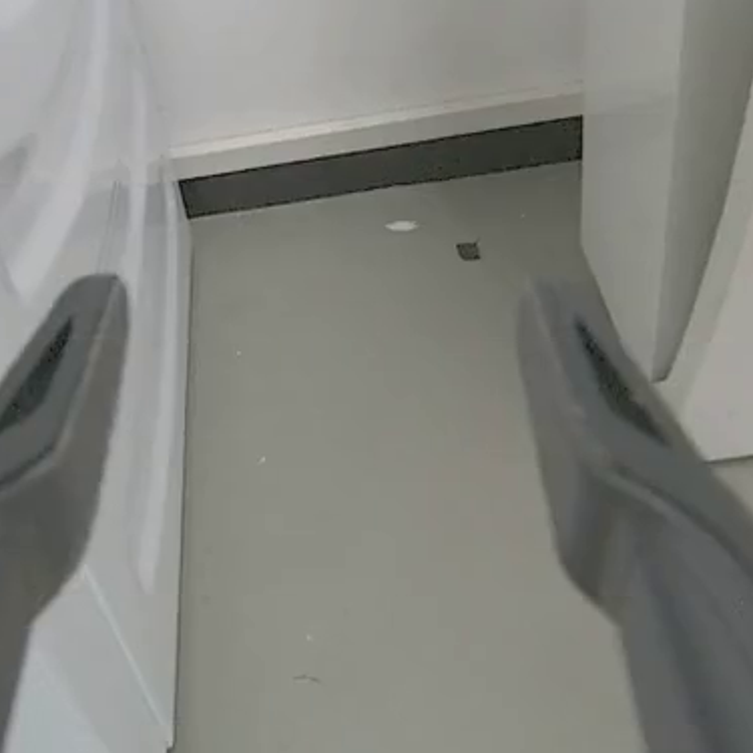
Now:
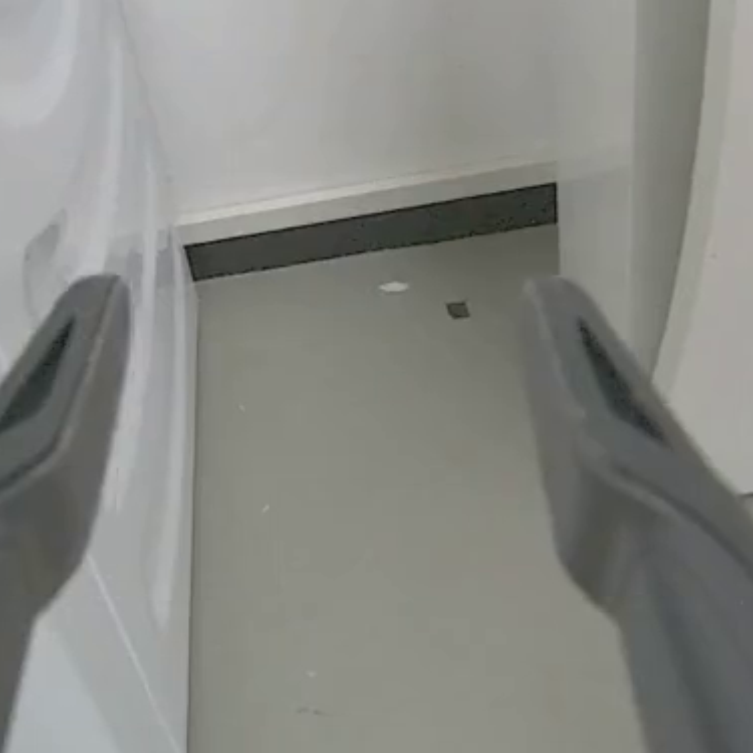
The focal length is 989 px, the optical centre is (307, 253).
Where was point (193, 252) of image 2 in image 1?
[187, 187]
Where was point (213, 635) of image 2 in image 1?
[204, 595]
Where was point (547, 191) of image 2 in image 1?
[572, 125]
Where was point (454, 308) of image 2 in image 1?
[465, 249]
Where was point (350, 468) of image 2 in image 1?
[352, 418]
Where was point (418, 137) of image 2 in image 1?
[429, 65]
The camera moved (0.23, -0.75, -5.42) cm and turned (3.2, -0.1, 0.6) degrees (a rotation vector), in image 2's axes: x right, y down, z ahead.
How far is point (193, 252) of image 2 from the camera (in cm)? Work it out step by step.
Match in image 1: (187, 187)
Lens distortion: small
With the camera's turn undone = (187, 187) rotated by (-3.2, 0.1, -0.6) degrees = (189, 244)
Disparity in y = 244 - 252 = -8 px, too small to triangulate
Depth by eye ~ 90.3 cm
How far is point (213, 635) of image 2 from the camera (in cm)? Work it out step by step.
Match in image 1: (204, 595)
Lens distortion: small
With the camera's turn undone = (204, 595) rotated by (-3.2, 0.1, -0.6) degrees = (208, 659)
Disparity in y = 659 - 635 = 24 px
Pixels from centre = 659 - 253 = 406 px
Depth = (focal length * move down - pixels from centre * move ahead) / disparity = (989 * (-0.75) - 406 * (-5.42)) / 24 = (-741.75 - (-2200.52)) / 24 = 1458.77 / 24 = 60.8 cm
